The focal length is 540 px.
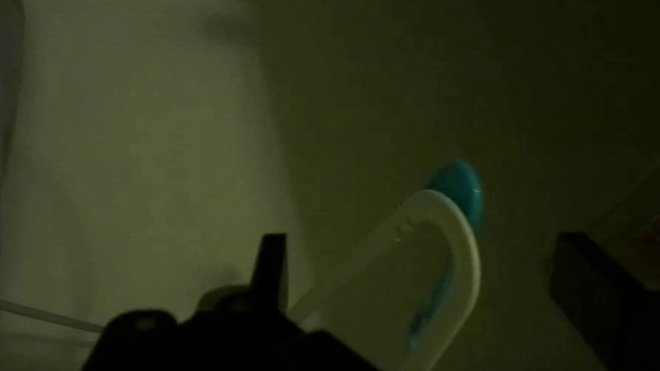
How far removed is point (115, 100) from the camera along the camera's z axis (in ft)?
2.538

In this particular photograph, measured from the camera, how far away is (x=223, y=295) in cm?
65.8

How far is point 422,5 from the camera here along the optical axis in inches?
35.76

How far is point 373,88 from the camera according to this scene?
2.722ft

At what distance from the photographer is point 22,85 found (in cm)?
76.2

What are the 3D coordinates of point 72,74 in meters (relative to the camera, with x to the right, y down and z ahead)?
(-0.372, -0.161, 0.781)

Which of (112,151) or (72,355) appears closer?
(72,355)

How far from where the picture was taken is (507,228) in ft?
2.465

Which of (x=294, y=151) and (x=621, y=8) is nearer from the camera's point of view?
(x=294, y=151)

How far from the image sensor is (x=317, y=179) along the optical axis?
756mm

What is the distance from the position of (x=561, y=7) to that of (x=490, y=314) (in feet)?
1.838

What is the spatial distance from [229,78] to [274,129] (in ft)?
0.364

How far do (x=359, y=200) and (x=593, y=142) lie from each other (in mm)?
374

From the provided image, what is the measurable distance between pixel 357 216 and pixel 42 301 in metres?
0.405

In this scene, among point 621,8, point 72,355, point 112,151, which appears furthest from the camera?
point 621,8

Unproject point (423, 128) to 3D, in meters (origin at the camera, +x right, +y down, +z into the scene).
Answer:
(0.138, -0.084, 0.806)

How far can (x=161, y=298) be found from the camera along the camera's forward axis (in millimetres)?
666
